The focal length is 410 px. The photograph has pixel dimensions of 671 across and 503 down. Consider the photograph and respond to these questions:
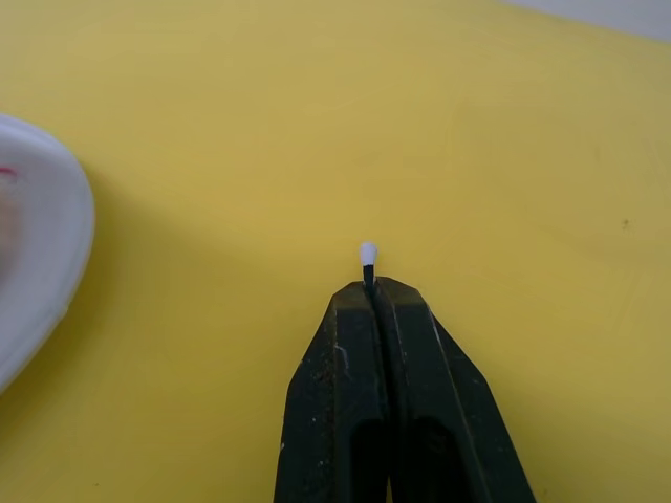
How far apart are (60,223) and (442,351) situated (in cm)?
9.7

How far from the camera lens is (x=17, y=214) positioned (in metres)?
0.102

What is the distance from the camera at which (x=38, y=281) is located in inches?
3.65

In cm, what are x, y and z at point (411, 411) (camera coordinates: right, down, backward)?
(1.2, 2.3, -6.0)

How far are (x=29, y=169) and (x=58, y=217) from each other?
23 millimetres

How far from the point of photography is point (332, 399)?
6.2cm

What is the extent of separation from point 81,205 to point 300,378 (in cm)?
8.2

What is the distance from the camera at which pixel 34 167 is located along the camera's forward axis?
116mm

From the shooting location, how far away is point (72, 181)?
11.5 centimetres

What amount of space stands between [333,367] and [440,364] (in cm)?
1.7

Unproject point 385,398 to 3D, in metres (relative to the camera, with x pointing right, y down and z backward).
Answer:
(0.008, 0.022, -0.063)

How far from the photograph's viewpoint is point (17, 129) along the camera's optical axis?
130 mm

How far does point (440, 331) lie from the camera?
7.4cm

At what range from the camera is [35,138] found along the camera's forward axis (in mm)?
127

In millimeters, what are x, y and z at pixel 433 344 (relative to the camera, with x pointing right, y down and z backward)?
(17, 15, -69)

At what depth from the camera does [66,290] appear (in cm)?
9.4
